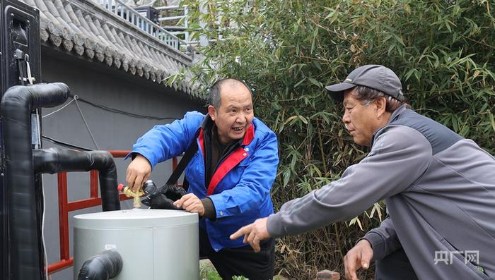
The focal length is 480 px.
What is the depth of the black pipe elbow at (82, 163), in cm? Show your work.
Opposite edges: (34, 171), (117, 176)
True size ≈ 37.6 cm
Apparent size = √((117 - 34)² + (176 - 171)²) = 83 px
Depth = focal length · true size / apparent size = 480 · 37.6 / 83 = 217.4 cm
